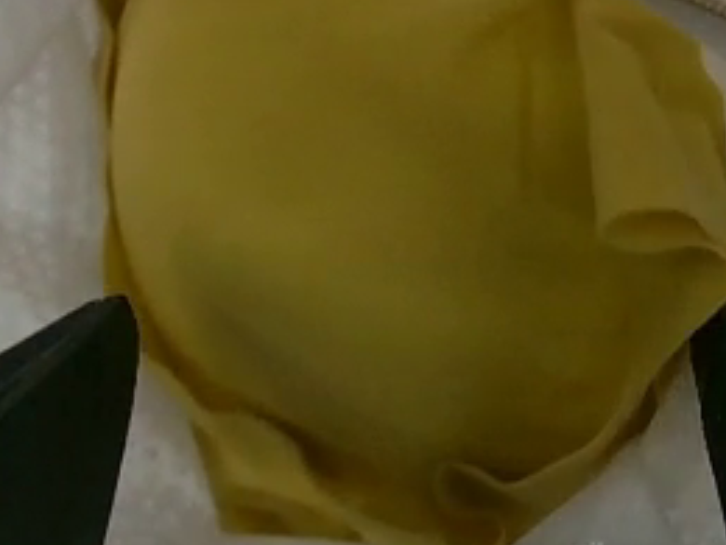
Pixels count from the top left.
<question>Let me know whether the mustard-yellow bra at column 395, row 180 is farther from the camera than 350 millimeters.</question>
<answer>no</answer>
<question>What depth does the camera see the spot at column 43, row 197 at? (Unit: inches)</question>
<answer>7.4 inches</answer>
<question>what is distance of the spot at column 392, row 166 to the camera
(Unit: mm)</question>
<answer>155 millimeters</answer>
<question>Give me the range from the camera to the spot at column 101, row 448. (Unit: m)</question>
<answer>0.137 meters</answer>
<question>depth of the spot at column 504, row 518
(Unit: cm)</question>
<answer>16.1 centimeters</answer>
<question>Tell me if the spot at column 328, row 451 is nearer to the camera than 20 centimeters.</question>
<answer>yes</answer>
